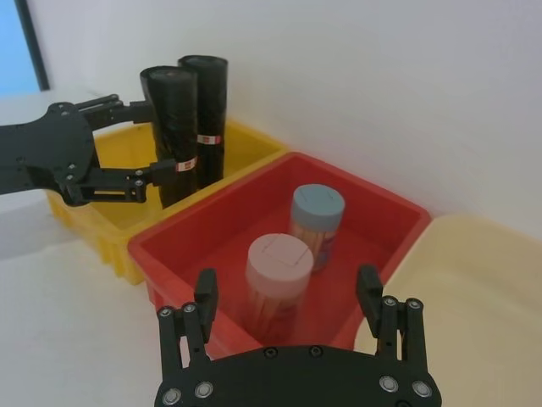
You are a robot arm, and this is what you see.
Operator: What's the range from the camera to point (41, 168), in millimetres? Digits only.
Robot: 215
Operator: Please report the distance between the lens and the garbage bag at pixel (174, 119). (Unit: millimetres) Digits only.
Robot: 312
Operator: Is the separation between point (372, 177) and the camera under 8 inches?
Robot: No.
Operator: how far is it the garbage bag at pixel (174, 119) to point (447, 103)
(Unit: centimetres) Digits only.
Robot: 26
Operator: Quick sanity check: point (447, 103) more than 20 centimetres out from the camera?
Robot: Yes.
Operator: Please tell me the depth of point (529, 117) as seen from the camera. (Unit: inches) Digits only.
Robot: 11
